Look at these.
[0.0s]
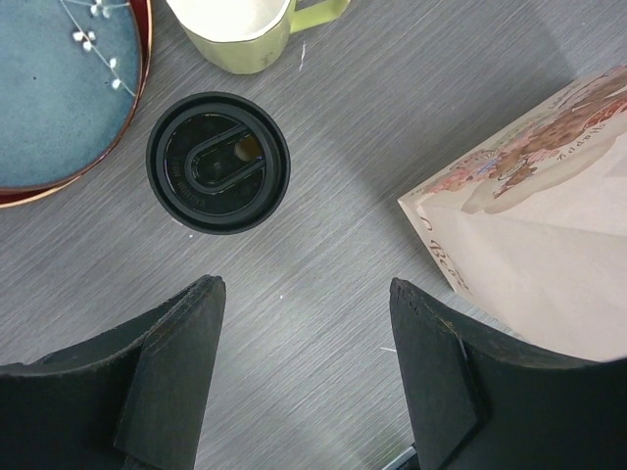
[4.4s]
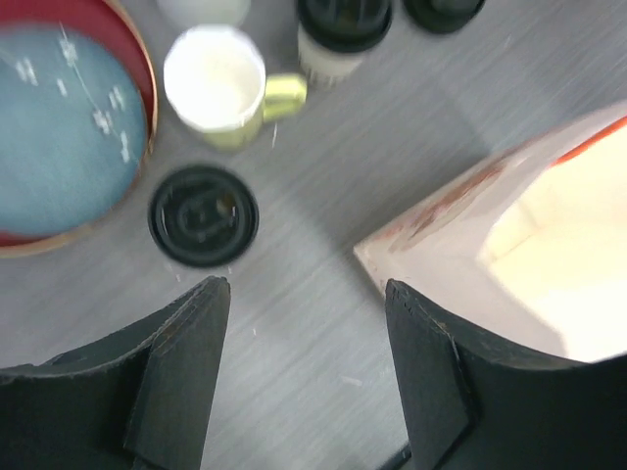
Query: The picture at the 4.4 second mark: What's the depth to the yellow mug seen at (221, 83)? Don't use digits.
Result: Thirteen inches
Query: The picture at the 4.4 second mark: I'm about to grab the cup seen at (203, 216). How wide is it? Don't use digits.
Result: Three inches
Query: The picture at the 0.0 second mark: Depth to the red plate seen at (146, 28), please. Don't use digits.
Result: Twelve inches
